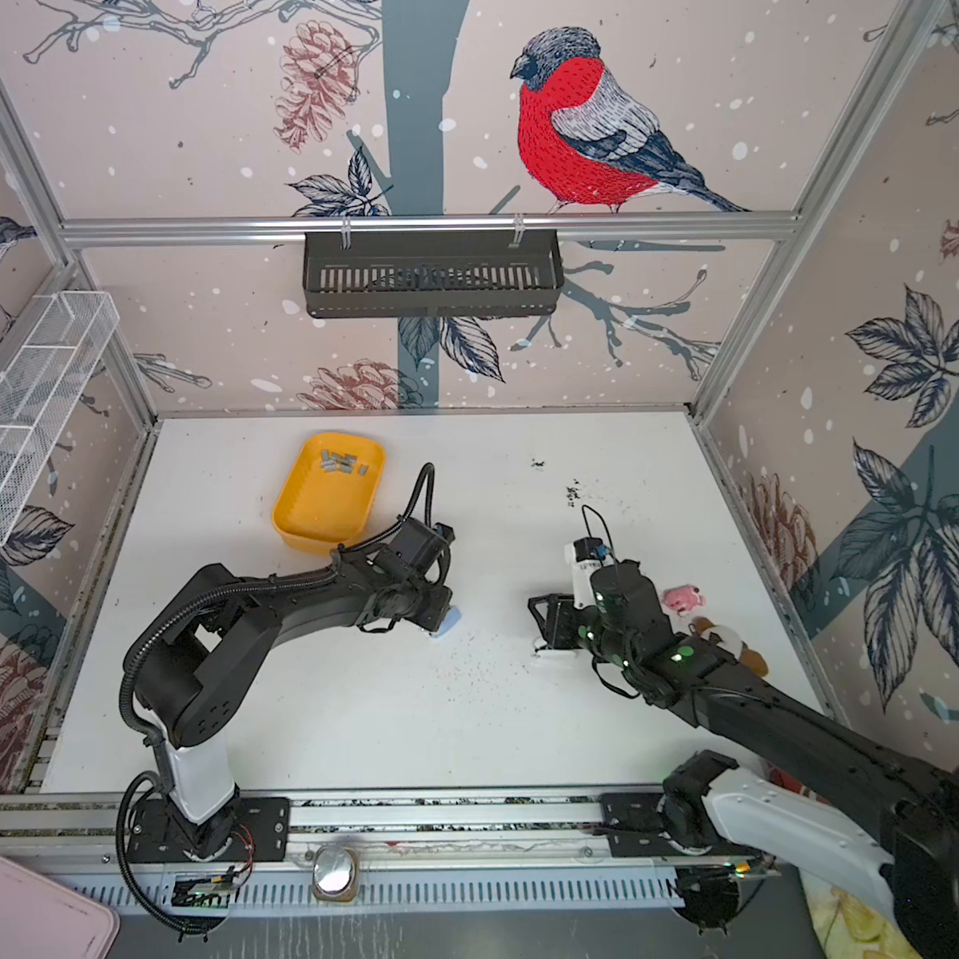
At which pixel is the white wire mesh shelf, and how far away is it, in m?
(13, 412), 0.801 m
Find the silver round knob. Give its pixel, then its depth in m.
(335, 865), 0.630 m
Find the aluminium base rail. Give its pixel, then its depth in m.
(585, 849), 0.732 m
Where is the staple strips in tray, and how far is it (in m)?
(330, 461), 1.147 m
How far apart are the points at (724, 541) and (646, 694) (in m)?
0.545
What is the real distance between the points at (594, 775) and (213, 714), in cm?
57.0
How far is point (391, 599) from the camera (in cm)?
68.9
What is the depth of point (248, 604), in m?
0.520
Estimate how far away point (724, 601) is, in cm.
94.7
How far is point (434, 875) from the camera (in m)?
0.722
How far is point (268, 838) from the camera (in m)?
0.738
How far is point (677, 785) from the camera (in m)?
0.668
